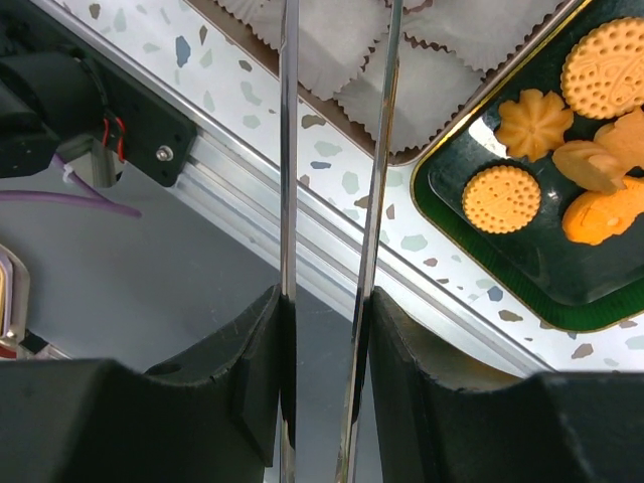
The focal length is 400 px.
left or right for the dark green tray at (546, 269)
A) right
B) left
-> A) right
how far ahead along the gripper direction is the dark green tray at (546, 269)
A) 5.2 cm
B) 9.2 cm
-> B) 9.2 cm
